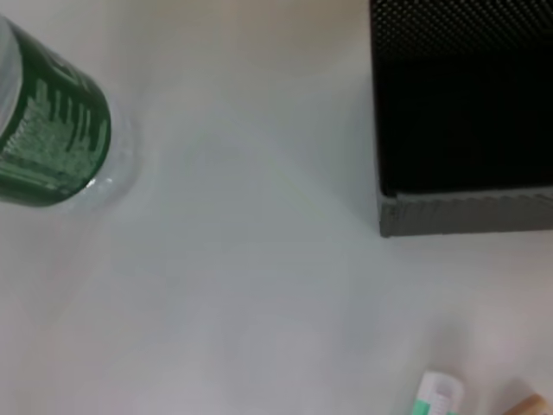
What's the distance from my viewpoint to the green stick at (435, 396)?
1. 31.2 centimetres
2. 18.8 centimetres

2. 18.8 centimetres

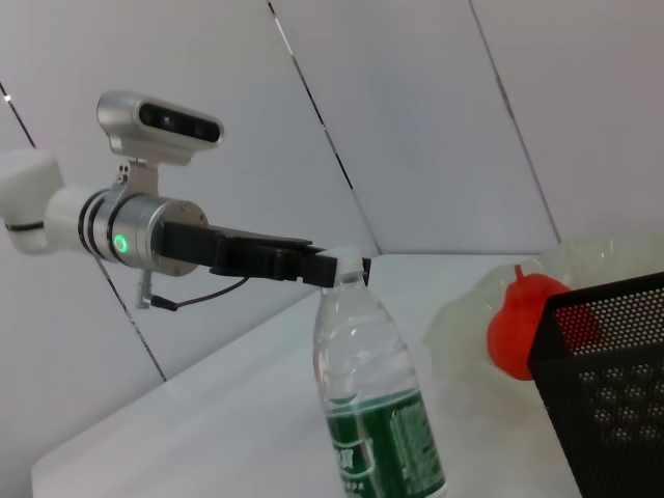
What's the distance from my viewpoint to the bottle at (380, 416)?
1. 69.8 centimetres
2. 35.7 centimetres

2. 35.7 centimetres

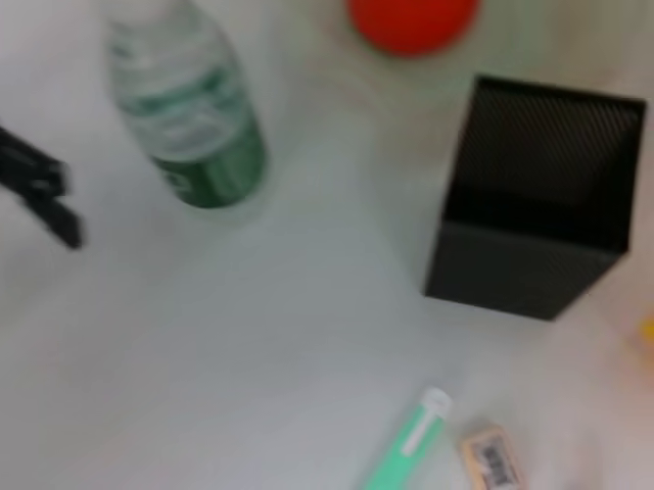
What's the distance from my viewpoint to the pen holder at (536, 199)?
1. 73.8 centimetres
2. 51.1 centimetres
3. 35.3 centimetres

3. 35.3 centimetres

